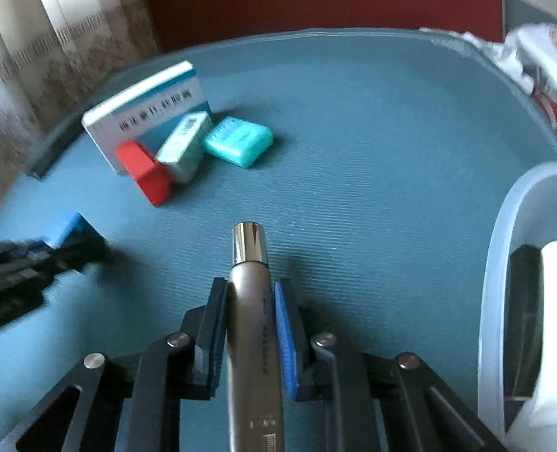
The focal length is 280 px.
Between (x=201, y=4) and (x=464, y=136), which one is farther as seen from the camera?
(x=201, y=4)

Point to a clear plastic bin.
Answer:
[500, 269]

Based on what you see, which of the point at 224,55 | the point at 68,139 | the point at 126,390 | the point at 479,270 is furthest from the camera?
the point at 224,55

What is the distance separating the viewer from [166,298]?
0.148 metres

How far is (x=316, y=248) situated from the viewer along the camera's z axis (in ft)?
0.501

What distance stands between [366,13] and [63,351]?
1304mm

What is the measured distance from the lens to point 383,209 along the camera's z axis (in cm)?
16.0

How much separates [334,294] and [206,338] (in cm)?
7.6

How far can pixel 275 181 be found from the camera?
0.618 feet

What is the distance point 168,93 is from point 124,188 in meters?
0.091

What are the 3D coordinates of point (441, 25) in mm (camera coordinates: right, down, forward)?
(757, -865, 834)

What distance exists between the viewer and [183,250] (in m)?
0.167

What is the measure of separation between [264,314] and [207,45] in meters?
0.518

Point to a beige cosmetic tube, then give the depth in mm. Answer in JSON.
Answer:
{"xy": [253, 341], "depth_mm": 92}

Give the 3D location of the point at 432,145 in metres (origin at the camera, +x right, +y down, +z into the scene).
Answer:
(0.122, -0.061, 0.188)

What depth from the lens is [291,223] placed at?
0.165 m

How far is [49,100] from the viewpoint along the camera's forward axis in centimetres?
37.7

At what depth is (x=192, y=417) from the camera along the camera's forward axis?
0.347 feet

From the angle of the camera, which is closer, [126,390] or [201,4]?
[126,390]
